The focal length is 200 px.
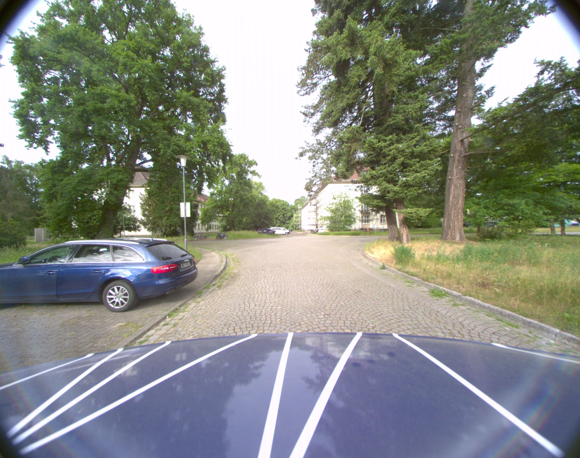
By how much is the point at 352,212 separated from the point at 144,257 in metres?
38.2

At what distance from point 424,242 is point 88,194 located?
23.7 m

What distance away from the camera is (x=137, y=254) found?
428 centimetres

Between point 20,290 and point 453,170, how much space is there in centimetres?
1672

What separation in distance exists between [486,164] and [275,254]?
54.1 ft

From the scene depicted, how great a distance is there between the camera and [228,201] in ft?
166

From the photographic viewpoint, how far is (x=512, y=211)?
962 cm

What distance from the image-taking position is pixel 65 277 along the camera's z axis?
3.99m

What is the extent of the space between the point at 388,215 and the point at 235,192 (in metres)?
42.4

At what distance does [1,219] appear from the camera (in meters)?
18.5

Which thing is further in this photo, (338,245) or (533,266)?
(338,245)

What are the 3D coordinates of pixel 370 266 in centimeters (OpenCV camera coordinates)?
(347, 154, 885)

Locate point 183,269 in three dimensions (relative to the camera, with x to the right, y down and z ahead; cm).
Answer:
(-254, 90, 480)

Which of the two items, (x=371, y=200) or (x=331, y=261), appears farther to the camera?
(x=371, y=200)

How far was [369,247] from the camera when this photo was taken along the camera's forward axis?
46.1 feet

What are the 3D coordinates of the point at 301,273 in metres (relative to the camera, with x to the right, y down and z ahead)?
(0.37, 1.57, 7.63)

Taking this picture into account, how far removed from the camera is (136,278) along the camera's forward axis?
13.2 feet

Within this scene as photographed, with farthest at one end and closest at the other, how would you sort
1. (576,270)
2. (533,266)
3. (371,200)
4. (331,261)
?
(371,200) > (331,261) > (533,266) > (576,270)

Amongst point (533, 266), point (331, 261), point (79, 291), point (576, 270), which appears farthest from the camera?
point (331, 261)

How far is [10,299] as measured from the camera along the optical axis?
392 cm

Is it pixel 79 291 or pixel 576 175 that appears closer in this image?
pixel 79 291

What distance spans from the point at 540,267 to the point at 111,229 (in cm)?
2778

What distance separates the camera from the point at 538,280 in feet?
15.9
